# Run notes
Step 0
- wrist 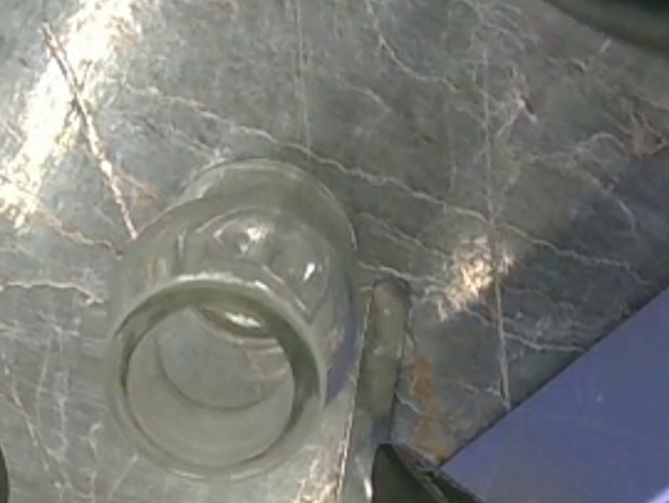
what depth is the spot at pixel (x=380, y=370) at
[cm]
22.9

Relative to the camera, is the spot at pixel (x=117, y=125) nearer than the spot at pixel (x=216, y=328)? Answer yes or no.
no

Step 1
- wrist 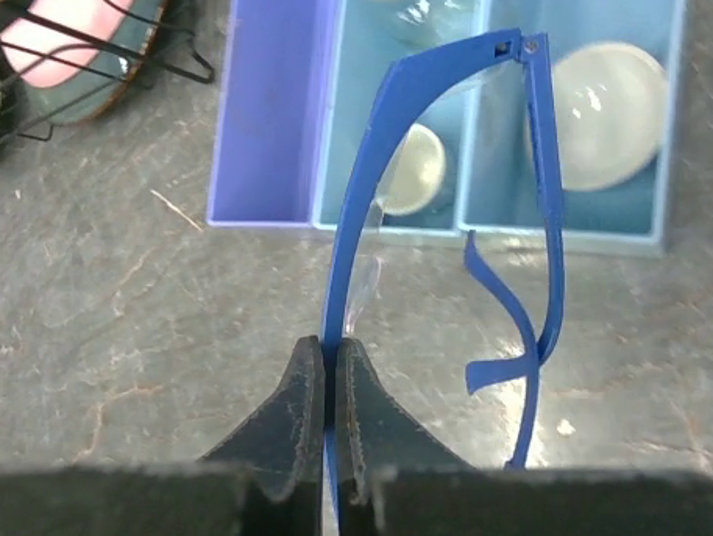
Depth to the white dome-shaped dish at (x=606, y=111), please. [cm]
26.9

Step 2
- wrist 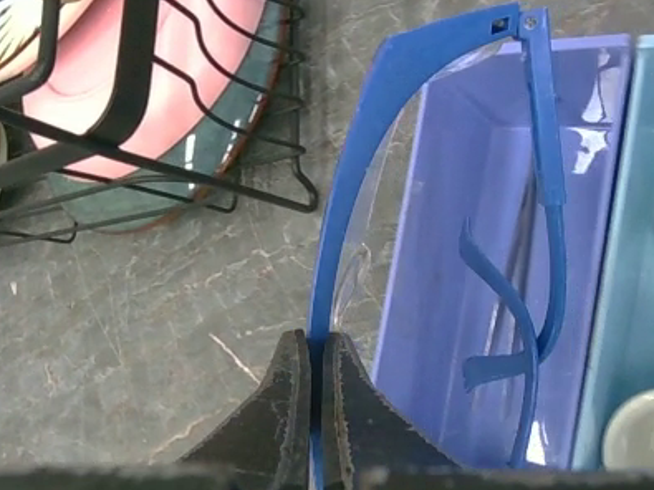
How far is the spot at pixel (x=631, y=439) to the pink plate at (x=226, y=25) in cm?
27.4

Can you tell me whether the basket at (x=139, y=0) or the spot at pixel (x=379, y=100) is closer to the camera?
spot at pixel (x=379, y=100)

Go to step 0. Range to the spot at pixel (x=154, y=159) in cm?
21.8

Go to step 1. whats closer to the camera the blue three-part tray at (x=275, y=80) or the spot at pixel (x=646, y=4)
spot at pixel (x=646, y=4)

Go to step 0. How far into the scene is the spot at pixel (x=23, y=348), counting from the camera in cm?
22.9

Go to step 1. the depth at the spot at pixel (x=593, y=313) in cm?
28.9

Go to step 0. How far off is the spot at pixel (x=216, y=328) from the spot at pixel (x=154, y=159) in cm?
7.9

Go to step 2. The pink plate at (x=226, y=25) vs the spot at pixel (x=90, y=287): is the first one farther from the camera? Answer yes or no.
no

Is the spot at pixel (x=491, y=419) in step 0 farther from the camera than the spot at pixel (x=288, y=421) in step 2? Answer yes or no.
yes

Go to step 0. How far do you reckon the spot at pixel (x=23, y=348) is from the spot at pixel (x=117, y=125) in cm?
6.0

